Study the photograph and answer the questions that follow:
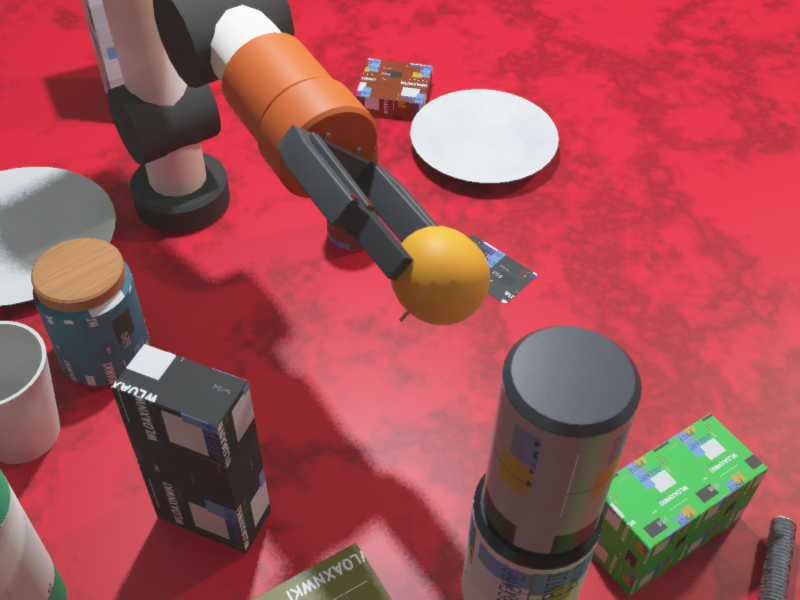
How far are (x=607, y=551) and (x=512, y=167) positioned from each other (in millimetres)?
477

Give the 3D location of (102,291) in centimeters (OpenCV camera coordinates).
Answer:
(-24.5, -0.7, 78.4)

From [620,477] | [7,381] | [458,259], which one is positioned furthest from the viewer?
[7,381]

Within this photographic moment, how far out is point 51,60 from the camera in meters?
1.196

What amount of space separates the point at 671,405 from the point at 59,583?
533 mm

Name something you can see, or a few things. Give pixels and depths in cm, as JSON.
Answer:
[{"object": "jar", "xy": [89, 309], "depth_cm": 78.9}, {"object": "box", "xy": [195, 445], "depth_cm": 65.2}]

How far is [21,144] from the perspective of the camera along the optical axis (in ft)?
3.562

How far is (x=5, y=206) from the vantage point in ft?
3.312

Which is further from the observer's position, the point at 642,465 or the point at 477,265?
the point at 642,465

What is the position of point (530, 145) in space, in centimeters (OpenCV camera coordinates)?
(14.9, -17.6, 108.6)

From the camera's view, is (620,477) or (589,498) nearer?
(589,498)

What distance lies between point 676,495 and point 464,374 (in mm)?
237

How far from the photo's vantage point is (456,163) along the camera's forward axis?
1.068m

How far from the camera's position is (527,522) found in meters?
0.495

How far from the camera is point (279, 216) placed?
1.013 meters

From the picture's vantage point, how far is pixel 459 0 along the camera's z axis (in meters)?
1.303

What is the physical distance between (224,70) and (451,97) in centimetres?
47.7

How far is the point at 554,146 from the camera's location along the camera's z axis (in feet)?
3.483
